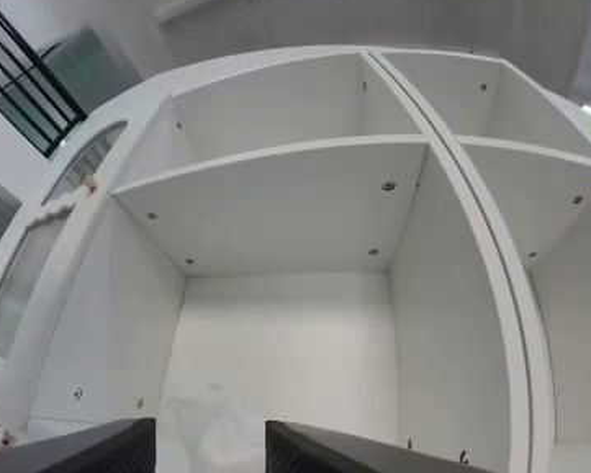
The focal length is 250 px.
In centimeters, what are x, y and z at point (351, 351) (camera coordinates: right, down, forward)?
(9.3, 17.0, 36.5)

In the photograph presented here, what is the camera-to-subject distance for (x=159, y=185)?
289 millimetres

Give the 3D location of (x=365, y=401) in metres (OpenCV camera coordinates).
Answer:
(0.115, 0.227, 0.316)

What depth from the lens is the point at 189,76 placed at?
1.433 meters

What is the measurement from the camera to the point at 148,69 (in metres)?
2.484

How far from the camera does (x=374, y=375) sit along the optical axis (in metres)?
0.339

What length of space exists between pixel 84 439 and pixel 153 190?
31.0 cm

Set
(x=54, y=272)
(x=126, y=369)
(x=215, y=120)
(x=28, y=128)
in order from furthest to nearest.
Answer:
(x=28, y=128) → (x=215, y=120) → (x=126, y=369) → (x=54, y=272)

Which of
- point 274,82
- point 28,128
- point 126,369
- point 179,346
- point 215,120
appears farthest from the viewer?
point 28,128

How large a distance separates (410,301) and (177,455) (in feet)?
1.372

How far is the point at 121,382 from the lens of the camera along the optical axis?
0.803ft

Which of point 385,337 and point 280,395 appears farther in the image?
point 385,337

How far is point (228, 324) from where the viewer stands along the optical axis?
405 millimetres

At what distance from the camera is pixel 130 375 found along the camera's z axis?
264mm

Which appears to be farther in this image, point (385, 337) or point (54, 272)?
point (385, 337)

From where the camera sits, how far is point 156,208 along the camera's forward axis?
32.0 centimetres

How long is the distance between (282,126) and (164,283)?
0.426 meters

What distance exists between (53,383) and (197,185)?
29.2cm

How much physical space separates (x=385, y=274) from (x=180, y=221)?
34.9 centimetres

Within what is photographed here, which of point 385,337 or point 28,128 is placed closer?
point 385,337

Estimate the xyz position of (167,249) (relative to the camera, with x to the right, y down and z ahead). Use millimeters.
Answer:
(-223, 17, 400)

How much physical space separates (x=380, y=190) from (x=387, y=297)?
7.43 inches

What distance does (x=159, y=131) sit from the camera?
1.409 ft
